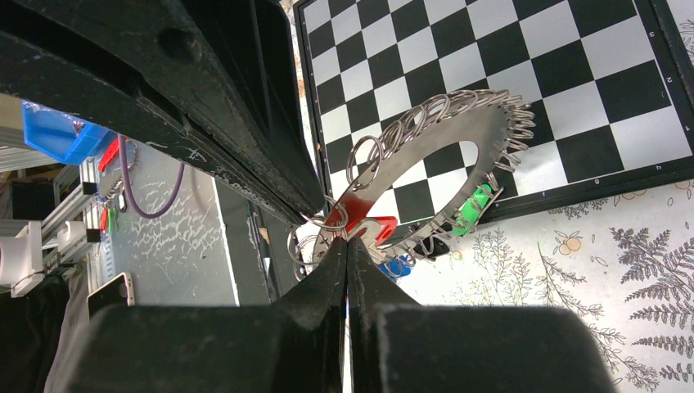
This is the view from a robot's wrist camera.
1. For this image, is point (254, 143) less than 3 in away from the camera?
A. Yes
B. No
B
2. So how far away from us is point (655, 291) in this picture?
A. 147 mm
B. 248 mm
B
